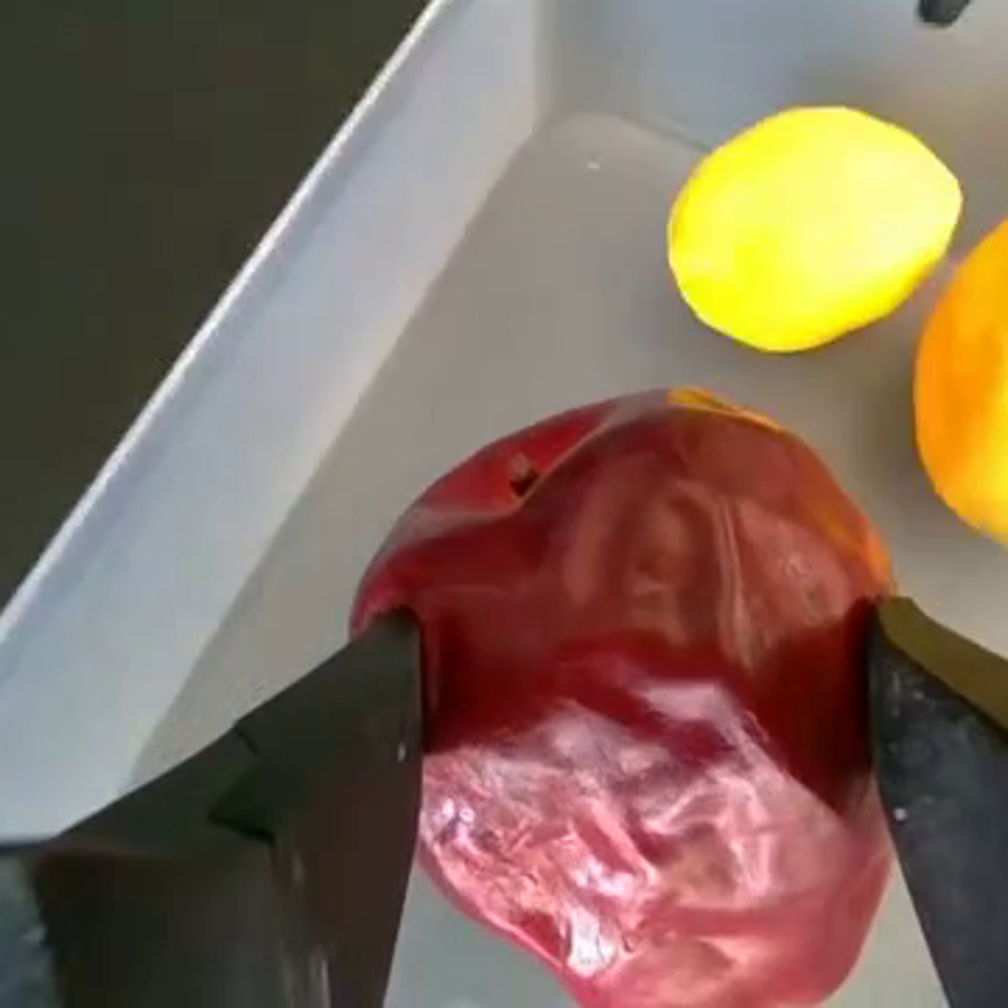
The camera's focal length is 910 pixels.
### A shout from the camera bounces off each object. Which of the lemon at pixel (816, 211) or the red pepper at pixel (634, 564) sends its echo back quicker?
the red pepper

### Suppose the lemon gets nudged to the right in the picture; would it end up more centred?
no

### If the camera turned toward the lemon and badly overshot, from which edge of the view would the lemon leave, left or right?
left

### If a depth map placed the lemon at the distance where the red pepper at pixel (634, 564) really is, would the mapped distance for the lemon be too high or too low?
too low

